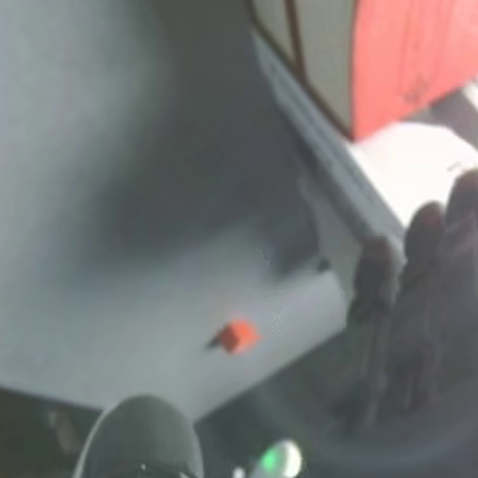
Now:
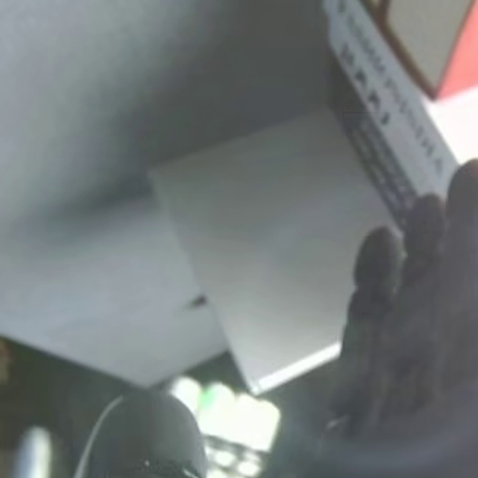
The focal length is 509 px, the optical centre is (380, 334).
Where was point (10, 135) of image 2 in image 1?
[5, 222]
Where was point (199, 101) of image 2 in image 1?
[168, 168]
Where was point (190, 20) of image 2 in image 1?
[142, 103]
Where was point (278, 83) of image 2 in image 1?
[238, 140]
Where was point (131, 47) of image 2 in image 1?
[94, 133]
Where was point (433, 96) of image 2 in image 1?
[352, 139]
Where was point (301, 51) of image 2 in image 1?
[253, 110]
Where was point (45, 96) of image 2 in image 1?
[29, 185]
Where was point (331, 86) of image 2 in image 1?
[290, 135]
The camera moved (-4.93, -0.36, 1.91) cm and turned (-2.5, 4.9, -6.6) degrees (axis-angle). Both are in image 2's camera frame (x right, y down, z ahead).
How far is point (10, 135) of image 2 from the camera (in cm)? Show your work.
Same point in image 1: (5, 222)
Lens distortion: small
With the camera's turn undone = (5, 222) rotated by (2.5, -4.9, 6.6) degrees = (-54, 141)
Parallax in x = -54 − 10 = -64 px
Pixels from centre = -54 − 380 = -434 px
Depth = (focal length × move right − pixels from centre × move ahead) ÷ parallax = (509 × (-4.93) − (-434) × 1.91) ÷ (-64) = (-2509.37 − (-828.94)) ÷ (-64) = -1680.43 ÷ (-64) = 26.3 cm
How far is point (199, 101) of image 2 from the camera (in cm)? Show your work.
Same point in image 1: (168, 168)
Lens distortion: small
With the camera's turn undone = (168, 168) rotated by (2.5, -4.9, 6.6) degrees = (134, 109)
Parallax in x = 134 − 199 = -65 px
Pixels from centre = 134 − 380 = -246 px
Depth = (focal length × move right − pixels from centre × move ahead) ÷ parallax = (509 × (-4.93) − (-246) × 1.91) ÷ (-65) = (-2509.37 − (-469.86)) ÷ (-65) = -2039.51 ÷ (-65) = 31.4 cm
